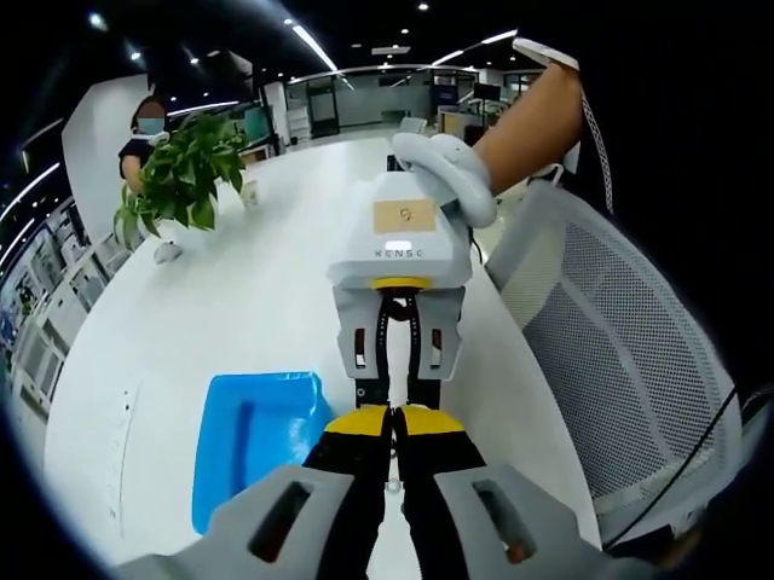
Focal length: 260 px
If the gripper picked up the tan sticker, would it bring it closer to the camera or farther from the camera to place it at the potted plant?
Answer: farther
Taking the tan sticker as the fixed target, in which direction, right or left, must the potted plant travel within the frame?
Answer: right
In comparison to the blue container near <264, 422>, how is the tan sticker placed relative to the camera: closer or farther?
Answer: closer
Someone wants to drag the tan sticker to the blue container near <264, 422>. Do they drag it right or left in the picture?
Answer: left
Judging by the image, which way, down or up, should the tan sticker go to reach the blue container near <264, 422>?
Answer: down
